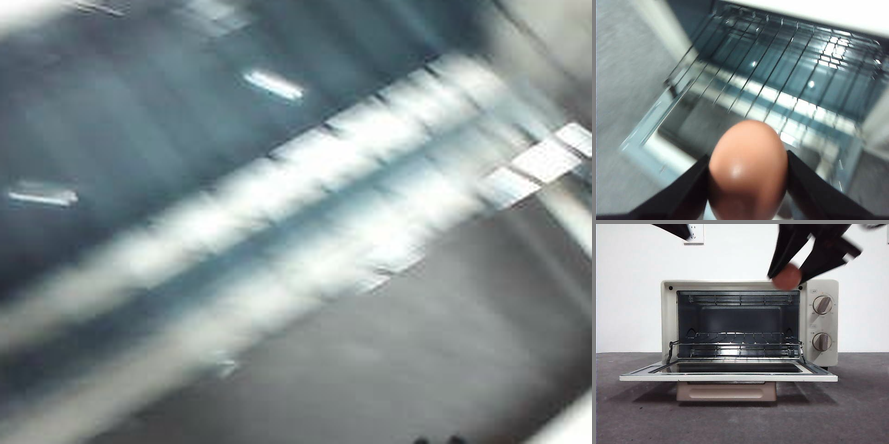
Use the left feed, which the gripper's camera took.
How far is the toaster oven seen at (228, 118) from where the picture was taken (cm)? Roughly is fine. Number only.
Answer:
41
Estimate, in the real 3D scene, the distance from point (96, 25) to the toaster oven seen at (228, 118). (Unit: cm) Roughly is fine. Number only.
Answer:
6
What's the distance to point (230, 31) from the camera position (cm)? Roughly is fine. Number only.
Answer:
42
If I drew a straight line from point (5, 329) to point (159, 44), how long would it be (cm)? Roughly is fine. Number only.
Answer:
13
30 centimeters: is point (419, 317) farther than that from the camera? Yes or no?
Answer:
Yes.
